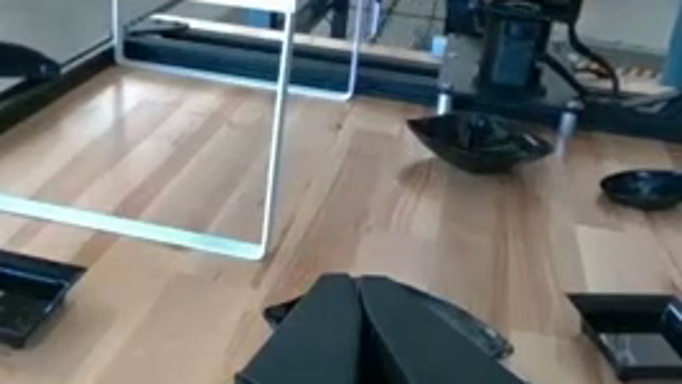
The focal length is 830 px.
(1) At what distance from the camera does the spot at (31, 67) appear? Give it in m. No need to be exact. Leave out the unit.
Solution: 0.65
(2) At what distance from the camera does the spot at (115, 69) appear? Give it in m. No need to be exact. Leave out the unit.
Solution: 0.76
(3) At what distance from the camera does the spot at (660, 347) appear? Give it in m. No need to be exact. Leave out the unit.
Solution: 0.43
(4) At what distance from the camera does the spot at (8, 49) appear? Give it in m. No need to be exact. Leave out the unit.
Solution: 0.64
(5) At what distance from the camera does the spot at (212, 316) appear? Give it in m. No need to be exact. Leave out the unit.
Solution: 0.41
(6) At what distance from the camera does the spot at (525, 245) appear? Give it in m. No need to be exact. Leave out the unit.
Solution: 0.53
